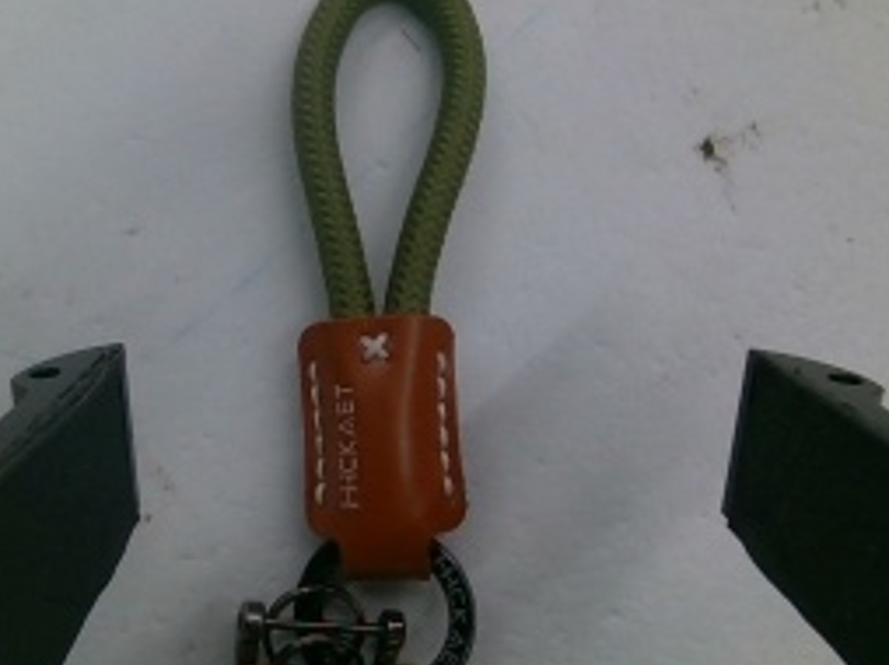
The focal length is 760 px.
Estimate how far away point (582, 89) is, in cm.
13.8
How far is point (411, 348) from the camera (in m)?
0.113
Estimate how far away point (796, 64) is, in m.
0.142
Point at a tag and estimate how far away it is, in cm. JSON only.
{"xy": [386, 477], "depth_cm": 11.1}
